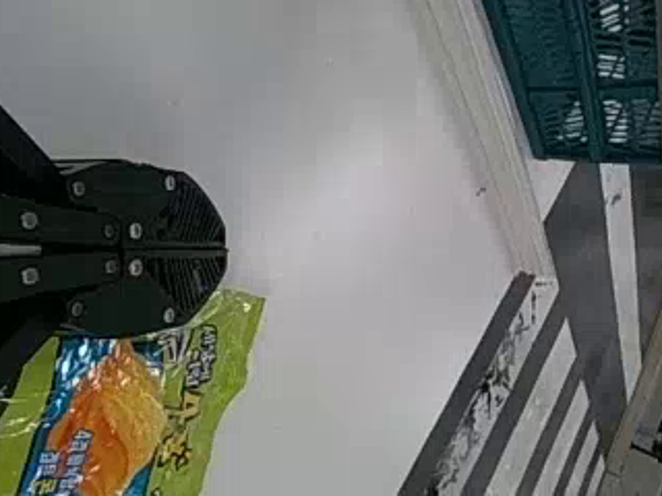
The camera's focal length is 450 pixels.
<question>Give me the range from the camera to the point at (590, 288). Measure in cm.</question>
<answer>323.6</answer>
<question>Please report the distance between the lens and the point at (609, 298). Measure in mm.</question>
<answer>3681</answer>
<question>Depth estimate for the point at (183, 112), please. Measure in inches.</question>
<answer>8.5</answer>
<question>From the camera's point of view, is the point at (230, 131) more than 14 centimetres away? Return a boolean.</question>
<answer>True</answer>
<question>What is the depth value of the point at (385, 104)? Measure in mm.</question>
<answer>306</answer>
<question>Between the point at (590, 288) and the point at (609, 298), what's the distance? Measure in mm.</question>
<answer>639</answer>
